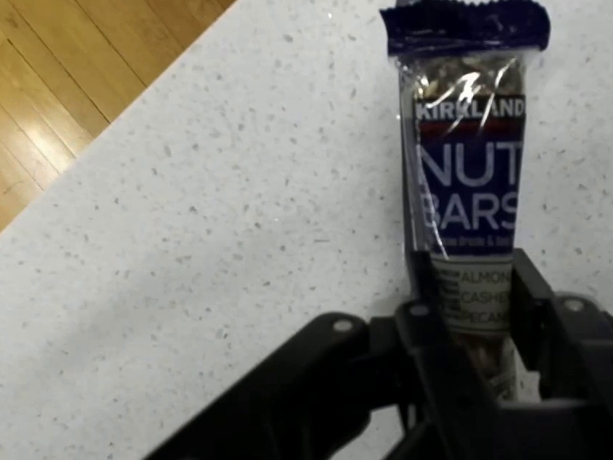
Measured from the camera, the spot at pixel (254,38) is 20 centimetres away.
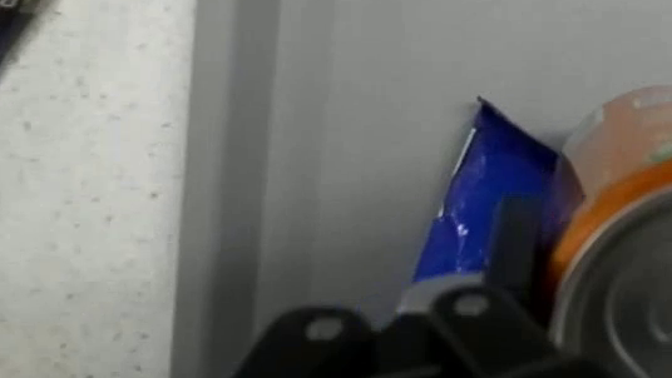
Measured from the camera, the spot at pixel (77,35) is 31 centimetres away.
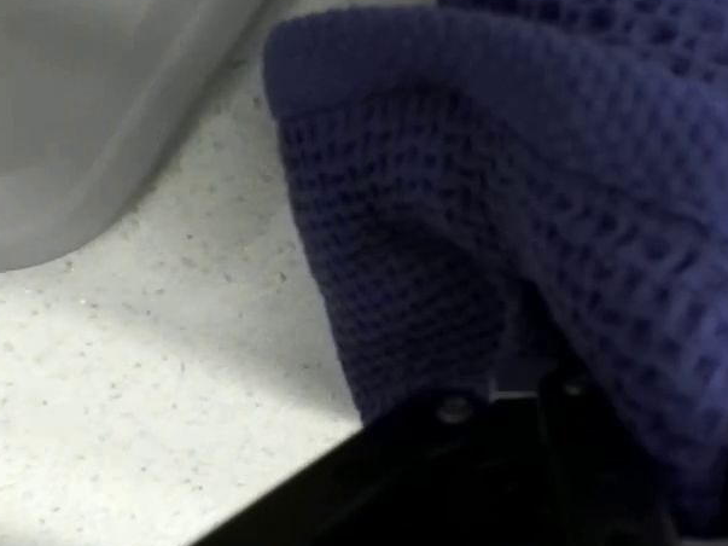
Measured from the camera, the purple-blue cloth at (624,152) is 11 centimetres away.
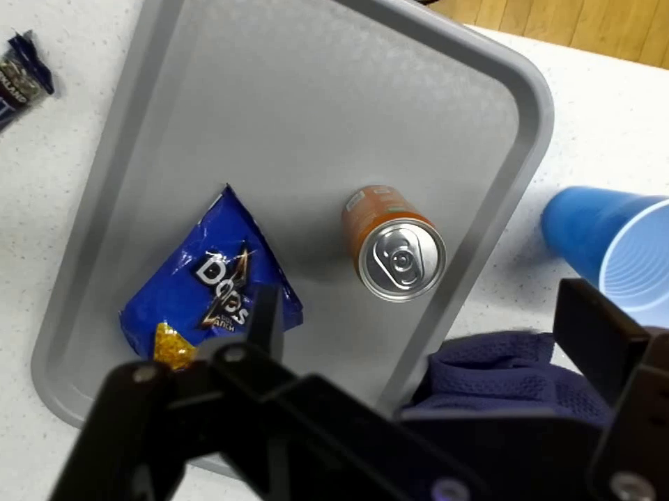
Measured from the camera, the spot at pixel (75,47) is 36 centimetres away.
